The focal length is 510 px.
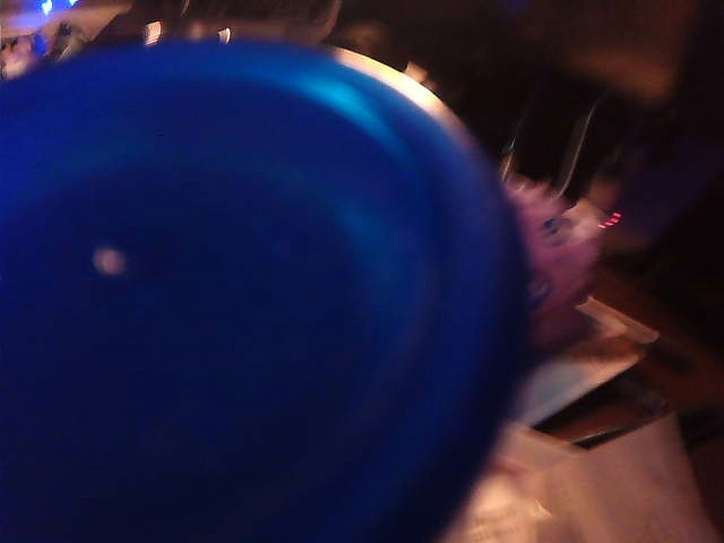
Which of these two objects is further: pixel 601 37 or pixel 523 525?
pixel 601 37

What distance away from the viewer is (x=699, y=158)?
21.15 inches

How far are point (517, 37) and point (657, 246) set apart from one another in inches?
9.61

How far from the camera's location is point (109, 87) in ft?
0.79

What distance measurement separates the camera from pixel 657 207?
0.48 m

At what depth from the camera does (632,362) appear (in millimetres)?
354

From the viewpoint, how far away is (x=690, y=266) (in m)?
0.44

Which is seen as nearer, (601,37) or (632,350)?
(632,350)

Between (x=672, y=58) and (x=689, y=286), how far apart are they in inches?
6.96

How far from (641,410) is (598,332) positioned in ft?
0.21

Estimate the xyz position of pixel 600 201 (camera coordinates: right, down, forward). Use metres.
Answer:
(0.211, -0.062, 0.472)

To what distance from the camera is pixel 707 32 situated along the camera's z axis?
35.8 centimetres

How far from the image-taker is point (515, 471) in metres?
0.21

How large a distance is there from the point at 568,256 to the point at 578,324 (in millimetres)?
53

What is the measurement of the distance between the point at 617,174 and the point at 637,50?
123 millimetres

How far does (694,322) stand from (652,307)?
0.03 metres

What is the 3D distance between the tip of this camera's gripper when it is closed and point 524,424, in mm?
250

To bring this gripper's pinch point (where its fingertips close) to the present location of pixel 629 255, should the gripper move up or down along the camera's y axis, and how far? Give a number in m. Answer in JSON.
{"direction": "up", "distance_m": 0.050}

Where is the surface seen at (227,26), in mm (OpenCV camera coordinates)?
(-257, -446, 947)

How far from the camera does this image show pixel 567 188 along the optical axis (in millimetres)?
469

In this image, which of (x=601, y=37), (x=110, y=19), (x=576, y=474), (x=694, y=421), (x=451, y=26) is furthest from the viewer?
(x=110, y=19)

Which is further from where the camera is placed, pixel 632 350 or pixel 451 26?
pixel 451 26

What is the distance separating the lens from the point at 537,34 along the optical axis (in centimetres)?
48.6

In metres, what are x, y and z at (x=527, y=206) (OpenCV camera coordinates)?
(0.115, -0.046, 0.371)

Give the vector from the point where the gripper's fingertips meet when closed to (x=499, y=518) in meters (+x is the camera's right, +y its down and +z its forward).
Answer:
(0.060, 0.060, 0.105)

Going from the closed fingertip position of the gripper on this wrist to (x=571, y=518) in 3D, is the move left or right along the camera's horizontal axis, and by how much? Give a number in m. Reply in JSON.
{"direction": "right", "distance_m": 0.079}

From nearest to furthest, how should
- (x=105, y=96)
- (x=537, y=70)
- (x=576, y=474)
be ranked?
(x=576, y=474)
(x=105, y=96)
(x=537, y=70)
